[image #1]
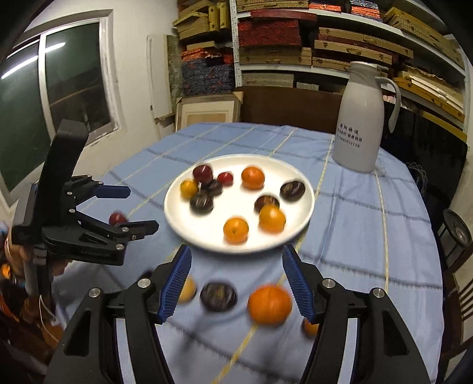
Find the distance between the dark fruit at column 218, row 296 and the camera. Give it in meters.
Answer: 0.179 m
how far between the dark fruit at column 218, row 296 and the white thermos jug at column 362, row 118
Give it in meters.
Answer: 0.472 m
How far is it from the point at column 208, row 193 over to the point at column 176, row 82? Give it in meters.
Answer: 1.605 m
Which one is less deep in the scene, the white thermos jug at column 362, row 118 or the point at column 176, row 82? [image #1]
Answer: The white thermos jug at column 362, row 118
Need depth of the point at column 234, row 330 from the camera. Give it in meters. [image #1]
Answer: 0.163 m
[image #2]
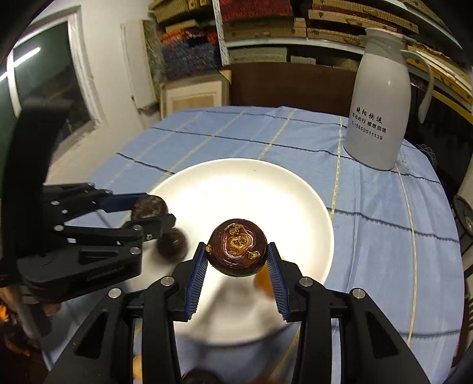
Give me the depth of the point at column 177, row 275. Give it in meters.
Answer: 0.082 m
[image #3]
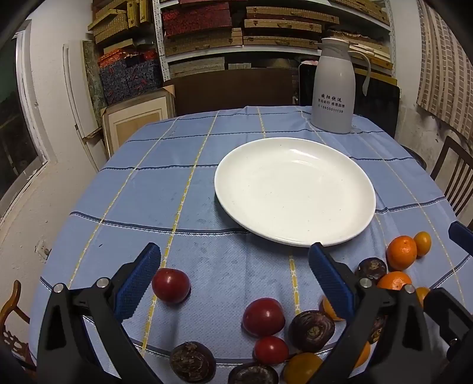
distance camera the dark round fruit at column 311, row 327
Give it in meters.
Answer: 0.120 m
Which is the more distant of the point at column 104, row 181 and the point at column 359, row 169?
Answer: The point at column 104, row 181
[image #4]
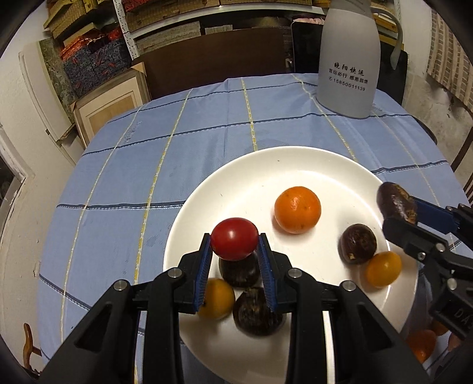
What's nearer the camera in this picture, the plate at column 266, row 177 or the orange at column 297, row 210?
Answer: The orange
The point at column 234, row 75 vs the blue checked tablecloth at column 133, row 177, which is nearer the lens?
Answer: The blue checked tablecloth at column 133, row 177
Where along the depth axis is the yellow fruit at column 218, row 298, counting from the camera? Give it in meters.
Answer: 0.118 m
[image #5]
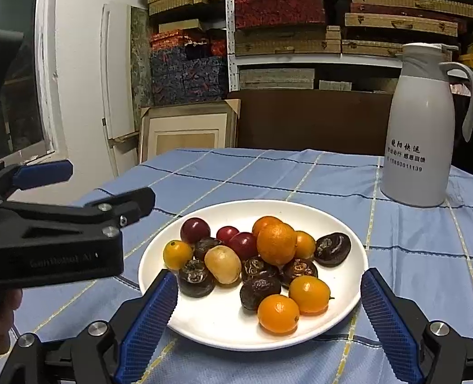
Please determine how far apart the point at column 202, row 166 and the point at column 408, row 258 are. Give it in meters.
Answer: 0.533 m
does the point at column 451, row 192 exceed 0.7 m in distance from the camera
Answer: Nope
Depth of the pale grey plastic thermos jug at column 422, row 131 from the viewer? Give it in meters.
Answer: 0.384 m
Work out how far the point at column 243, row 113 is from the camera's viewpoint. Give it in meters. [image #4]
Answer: 0.340 m
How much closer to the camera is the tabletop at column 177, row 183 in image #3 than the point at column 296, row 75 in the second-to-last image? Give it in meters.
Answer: 0.116 m
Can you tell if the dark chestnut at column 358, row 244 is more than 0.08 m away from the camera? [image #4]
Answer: Yep
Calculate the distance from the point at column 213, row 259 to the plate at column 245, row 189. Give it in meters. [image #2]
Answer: 0.177 m
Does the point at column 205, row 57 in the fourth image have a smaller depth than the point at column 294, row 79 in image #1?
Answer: Yep
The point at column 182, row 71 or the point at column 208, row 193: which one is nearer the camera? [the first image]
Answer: The point at column 208, row 193
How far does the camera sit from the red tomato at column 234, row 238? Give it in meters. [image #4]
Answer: 0.104 m
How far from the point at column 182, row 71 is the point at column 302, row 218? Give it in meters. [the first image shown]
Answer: 1.788 m
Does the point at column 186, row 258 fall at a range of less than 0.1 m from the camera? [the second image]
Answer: Nope
